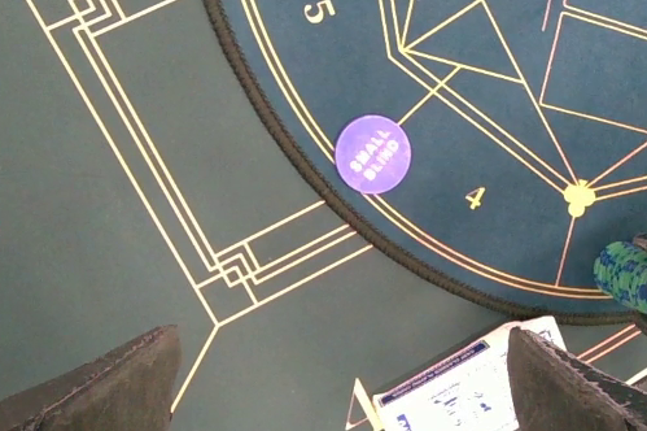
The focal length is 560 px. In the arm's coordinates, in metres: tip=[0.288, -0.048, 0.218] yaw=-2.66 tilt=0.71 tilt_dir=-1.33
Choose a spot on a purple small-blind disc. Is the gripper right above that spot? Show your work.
Purple small-blind disc: at (374, 144)
Where the gripper would land: (290, 233)
Gap right in the image: about 0.051 m
Gap up in the image: about 0.055 m
Image right, in the arm's axes = (cos(yaw), sin(yaw)) = (cos(-2.66), sin(-2.66)) = (-0.886, -0.463)
Image up, in the arm's axes = (-sin(yaw), cos(yaw)) = (0.463, -0.886)
Move = gap right * image right + gap up * image up = 0.051 * (-0.886, -0.463) + 0.055 * (0.463, -0.886) = (-0.020, -0.072) m
Target = tip + move = (0.288, -0.048) + (-0.020, -0.072) = (0.268, -0.120) m
Distance to move = sqrt((-0.020)^2 + (-0.072)^2) = 0.075 m
Lined up (within 0.02 m)? 0.075 >= 0.02, so no
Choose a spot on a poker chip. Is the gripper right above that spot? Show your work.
Poker chip: at (645, 281)
Where the gripper would land: (290, 233)
Gap right in the image: about 0.217 m
Gap up in the image: about -0.029 m
Image right, in the arm's axes = (cos(yaw), sin(yaw)) = (cos(-2.66), sin(-2.66)) = (-0.886, -0.463)
Image up, in the arm's axes = (-sin(yaw), cos(yaw)) = (0.463, -0.886)
Move = gap right * image right + gap up * image up = 0.217 * (-0.886, -0.463) + (-0.029) * (0.463, -0.886) = (-0.206, -0.075) m
Target = tip + move = (0.288, -0.048) + (-0.206, -0.075) = (0.082, -0.123) m
Distance to move = sqrt((-0.206)^2 + (-0.075)^2) = 0.219 m
Lined up (within 0.02 m)? 0.219 >= 0.02, so no
